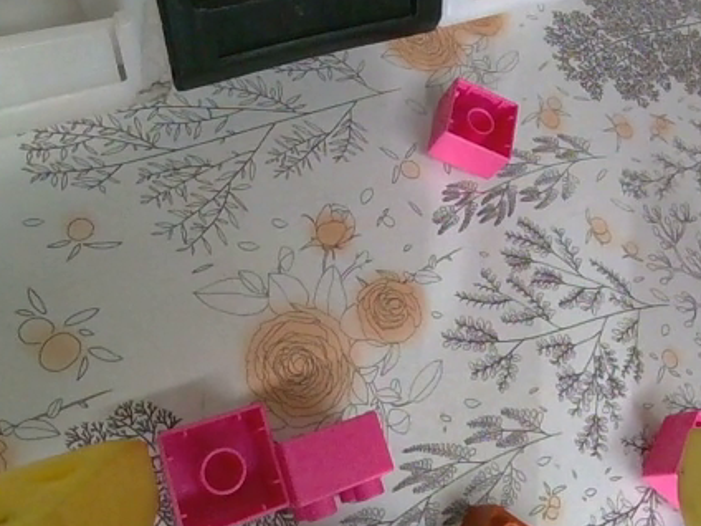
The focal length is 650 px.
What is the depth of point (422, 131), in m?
0.294
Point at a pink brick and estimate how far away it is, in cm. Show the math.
Pixel: (668, 445)
Edges: (658, 493), (692, 410)
Size in the image = sqrt((692 - 658)^2 + (493 - 410)^2) = 90 px
Physical size ≈ 3.6 cm
Distance = focal length * physical size / size in the image = 650 * 3.6 / 90 = 26.0 cm
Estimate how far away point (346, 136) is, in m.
0.277
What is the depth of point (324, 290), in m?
0.246
